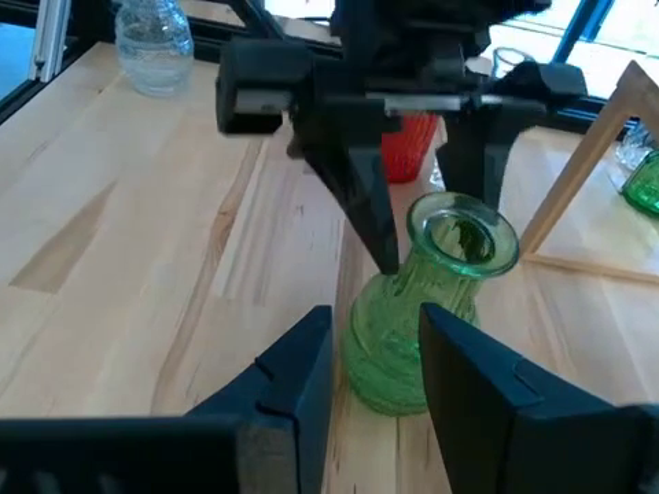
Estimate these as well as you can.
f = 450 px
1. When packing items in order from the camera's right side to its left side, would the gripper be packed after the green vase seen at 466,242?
Yes.
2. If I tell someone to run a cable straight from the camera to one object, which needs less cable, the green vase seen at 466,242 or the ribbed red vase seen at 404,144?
The green vase.
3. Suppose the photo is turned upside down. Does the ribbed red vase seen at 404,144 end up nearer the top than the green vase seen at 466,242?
No.
